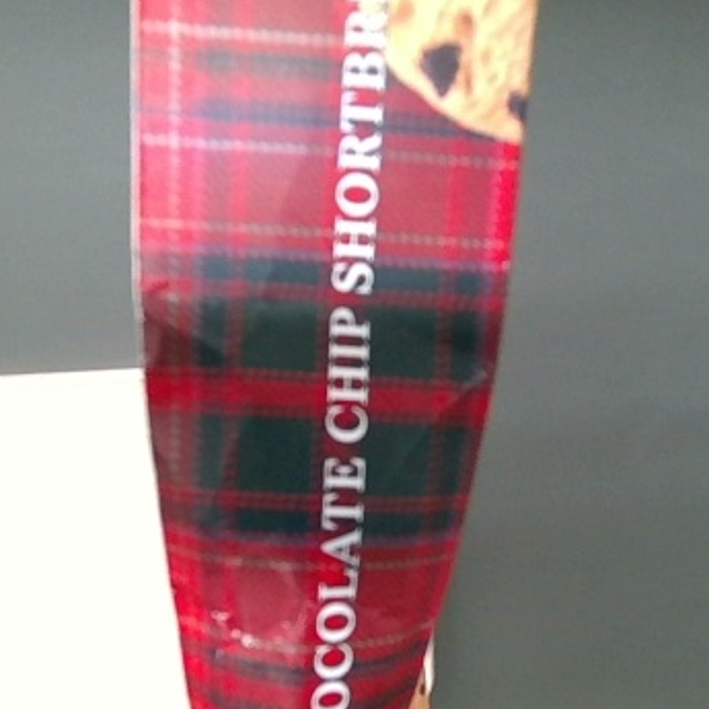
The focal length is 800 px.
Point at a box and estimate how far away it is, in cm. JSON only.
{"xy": [323, 455], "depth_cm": 7.5}
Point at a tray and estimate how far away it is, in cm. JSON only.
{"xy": [5, 555], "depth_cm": 48.6}
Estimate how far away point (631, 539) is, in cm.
52.4
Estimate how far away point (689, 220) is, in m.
0.483
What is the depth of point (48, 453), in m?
0.476
